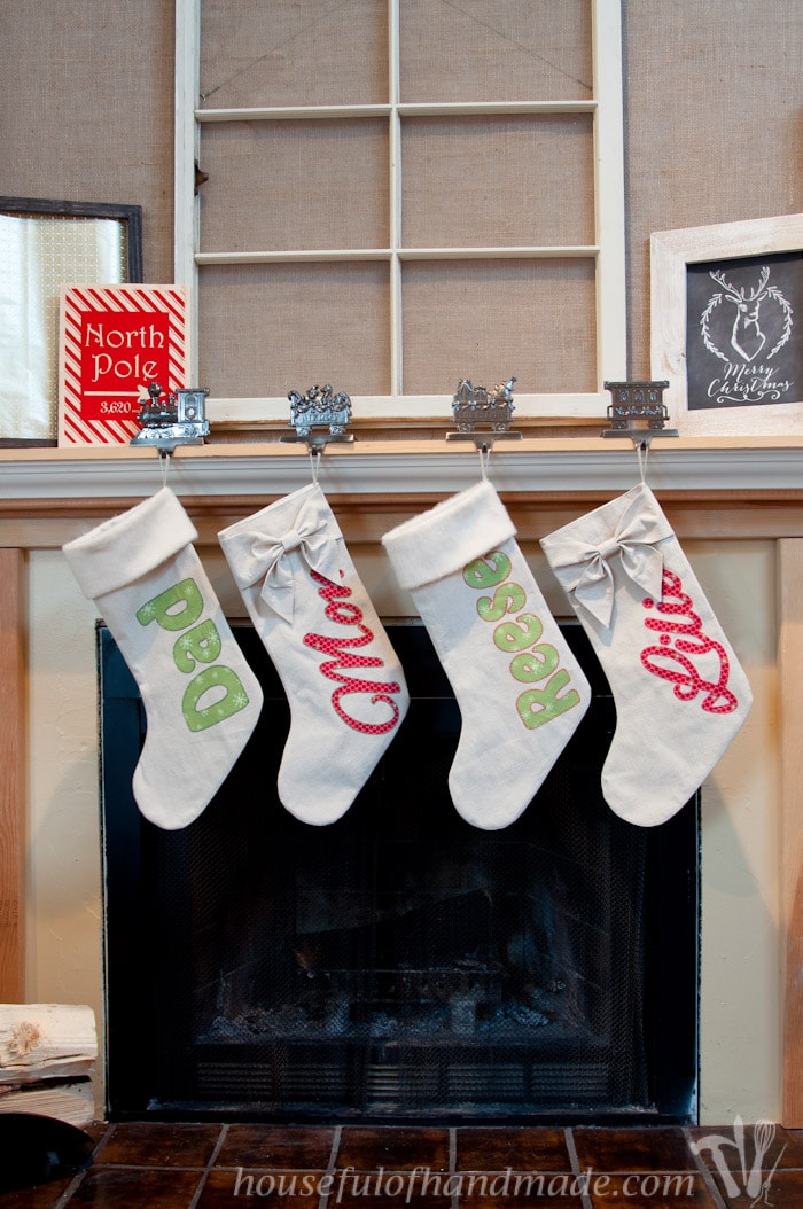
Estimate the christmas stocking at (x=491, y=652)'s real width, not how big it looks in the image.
Just about 17.6 centimetres.
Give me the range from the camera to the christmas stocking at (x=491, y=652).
194.4 centimetres or so.
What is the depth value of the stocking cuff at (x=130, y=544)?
The stocking cuff at (x=130, y=544) sits about 194.2 centimetres away.
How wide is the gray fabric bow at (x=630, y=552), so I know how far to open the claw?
Around 17.9 centimetres, I'd say.
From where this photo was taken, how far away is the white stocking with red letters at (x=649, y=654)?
It's 195.0 centimetres away.
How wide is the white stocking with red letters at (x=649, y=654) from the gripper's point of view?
18.6 centimetres wide.
